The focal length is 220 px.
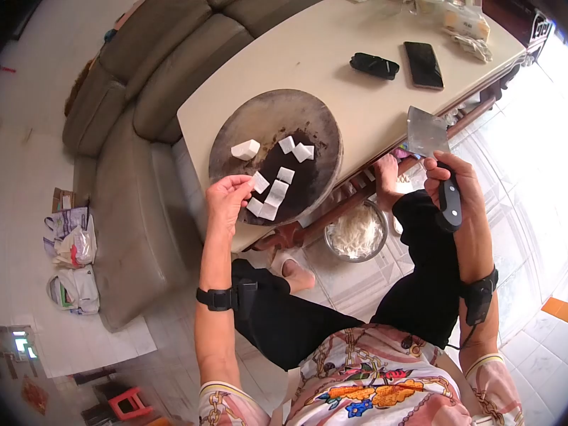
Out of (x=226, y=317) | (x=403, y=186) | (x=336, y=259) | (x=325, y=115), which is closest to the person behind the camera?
(x=226, y=317)

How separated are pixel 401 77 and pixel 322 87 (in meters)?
0.19

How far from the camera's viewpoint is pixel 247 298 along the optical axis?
13.47 inches

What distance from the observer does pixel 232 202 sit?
0.35 meters

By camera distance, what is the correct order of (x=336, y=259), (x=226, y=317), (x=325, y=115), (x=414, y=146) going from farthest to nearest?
(x=336, y=259)
(x=325, y=115)
(x=226, y=317)
(x=414, y=146)

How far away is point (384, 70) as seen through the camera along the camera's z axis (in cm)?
37.3

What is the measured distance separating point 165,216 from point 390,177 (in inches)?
39.11

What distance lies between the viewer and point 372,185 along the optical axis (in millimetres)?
706

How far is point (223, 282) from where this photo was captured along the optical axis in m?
0.33

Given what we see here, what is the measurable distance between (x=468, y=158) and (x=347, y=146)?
682mm

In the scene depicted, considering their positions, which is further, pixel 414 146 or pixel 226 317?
pixel 226 317

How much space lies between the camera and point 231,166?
47.6 centimetres

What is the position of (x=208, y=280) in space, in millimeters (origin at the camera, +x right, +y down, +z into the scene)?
(-121, 106, 322)

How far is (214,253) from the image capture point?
32.7 centimetres

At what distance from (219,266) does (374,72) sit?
50.8cm

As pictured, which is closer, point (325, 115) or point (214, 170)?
point (325, 115)

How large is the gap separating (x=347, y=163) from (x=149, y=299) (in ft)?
3.02

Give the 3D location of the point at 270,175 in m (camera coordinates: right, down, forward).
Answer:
(-0.028, -0.074, 0.427)

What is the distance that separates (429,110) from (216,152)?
1.629 ft

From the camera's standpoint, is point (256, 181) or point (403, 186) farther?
point (403, 186)

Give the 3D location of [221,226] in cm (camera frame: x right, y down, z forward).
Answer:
(-9.6, 2.0, 33.0)

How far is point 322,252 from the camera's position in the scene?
34.73 inches

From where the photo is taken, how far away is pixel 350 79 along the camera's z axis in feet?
1.37
